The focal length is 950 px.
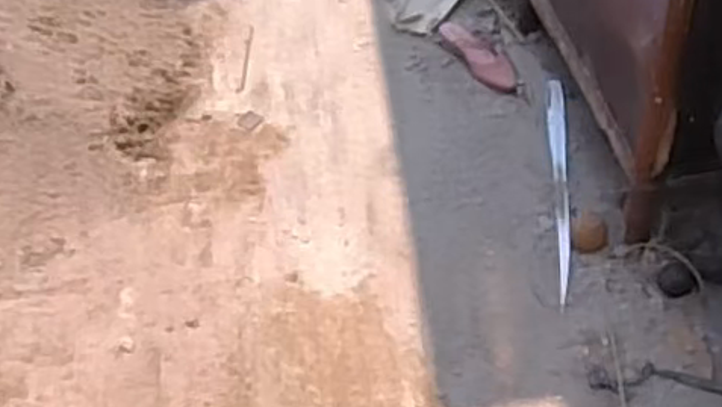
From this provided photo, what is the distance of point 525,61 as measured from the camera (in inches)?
80.22

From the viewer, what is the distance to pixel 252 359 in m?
1.68

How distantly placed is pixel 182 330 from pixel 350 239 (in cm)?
35.0

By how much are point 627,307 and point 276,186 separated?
72.3 centimetres

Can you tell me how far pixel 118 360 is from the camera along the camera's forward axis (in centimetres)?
170.0

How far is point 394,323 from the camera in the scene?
1.69 meters

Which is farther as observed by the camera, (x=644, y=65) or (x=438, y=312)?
(x=438, y=312)

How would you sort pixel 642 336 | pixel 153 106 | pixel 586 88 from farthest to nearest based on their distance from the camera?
pixel 153 106, pixel 586 88, pixel 642 336

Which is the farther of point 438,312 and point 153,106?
point 153,106

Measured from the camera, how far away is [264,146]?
1.98 m

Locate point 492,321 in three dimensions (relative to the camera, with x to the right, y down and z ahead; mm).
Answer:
(229, 205, 1642)

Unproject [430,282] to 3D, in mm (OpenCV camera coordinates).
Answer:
(125, 141, 1695)

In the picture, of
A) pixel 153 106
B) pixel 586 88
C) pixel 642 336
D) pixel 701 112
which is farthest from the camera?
pixel 153 106

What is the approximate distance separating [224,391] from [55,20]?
920mm

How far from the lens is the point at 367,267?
1.76 meters

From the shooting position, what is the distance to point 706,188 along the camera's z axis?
5.535 ft

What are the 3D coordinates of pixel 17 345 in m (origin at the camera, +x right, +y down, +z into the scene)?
(-0.618, 0.256, 1.738)

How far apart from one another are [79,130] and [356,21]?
26.15 inches

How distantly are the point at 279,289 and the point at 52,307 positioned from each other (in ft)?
1.38

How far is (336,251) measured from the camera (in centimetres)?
179.1

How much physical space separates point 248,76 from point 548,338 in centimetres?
91.7

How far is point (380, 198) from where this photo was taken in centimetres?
185.5

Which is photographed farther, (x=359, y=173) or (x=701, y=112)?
(x=359, y=173)
